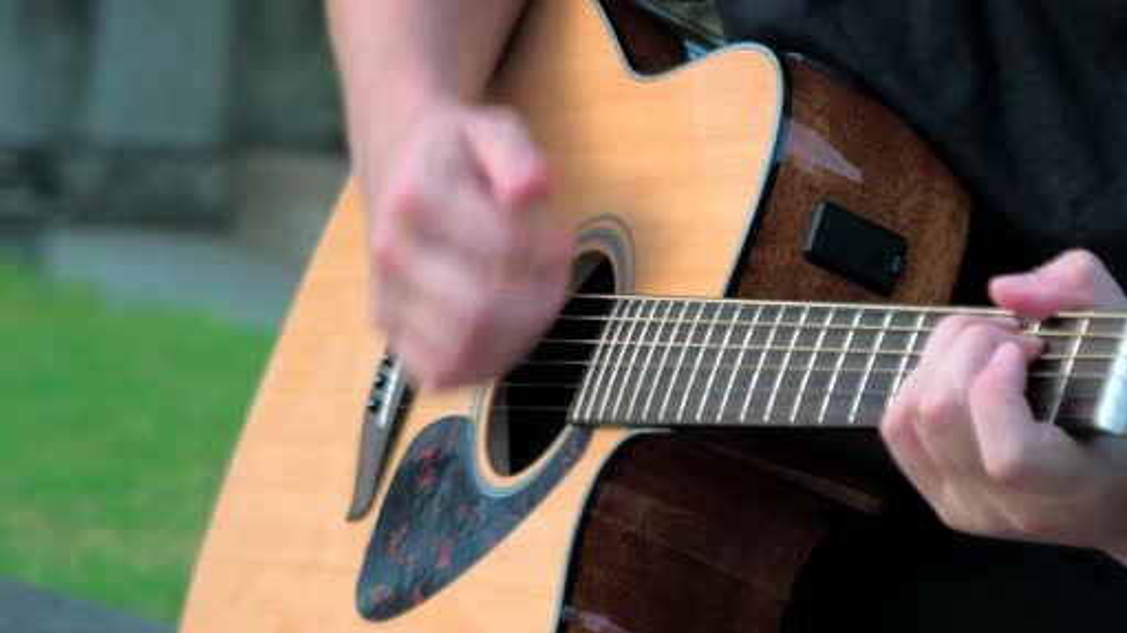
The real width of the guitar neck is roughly 5 cm.
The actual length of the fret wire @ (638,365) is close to 5 cm.
